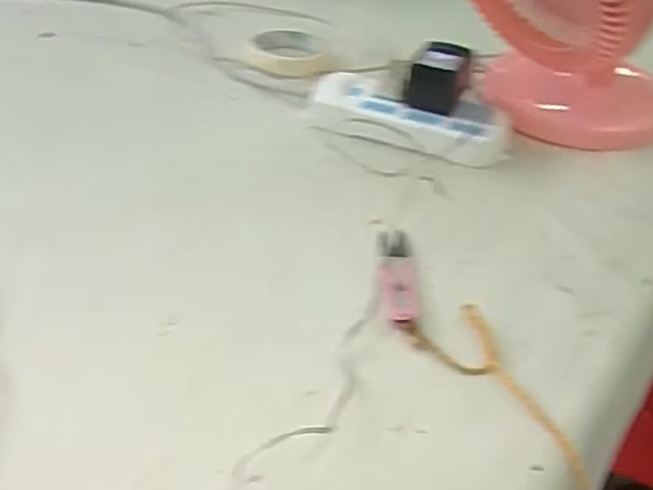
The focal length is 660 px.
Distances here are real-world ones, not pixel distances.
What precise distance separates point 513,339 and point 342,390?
0.118m

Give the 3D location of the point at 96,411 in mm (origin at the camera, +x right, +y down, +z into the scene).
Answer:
(-127, 92, 376)

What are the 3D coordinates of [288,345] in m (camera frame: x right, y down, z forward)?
(-0.024, 0.063, 0.423)

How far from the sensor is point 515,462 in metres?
0.360

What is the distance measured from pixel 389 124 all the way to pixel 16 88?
1.254 ft

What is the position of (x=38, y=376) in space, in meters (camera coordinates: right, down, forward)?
(-0.168, 0.077, 0.399)

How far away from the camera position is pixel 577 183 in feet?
1.889

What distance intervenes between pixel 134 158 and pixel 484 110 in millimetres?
320

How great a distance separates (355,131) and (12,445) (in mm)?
350

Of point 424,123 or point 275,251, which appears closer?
point 275,251

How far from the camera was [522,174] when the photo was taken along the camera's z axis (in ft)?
1.923

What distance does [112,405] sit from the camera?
1.244 ft

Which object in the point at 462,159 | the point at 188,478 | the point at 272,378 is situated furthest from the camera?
the point at 462,159

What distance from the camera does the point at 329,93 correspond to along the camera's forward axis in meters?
0.632

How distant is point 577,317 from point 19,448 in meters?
0.350

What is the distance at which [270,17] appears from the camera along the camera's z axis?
0.815 m

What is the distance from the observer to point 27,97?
2.198 ft

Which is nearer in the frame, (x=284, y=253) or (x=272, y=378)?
(x=272, y=378)

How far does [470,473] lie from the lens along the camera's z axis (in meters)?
0.356

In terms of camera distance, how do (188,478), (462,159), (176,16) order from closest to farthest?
(188,478) → (462,159) → (176,16)

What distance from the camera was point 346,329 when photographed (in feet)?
1.423

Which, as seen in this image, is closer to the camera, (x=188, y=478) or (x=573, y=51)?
(x=188, y=478)

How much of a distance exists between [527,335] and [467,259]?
0.276ft
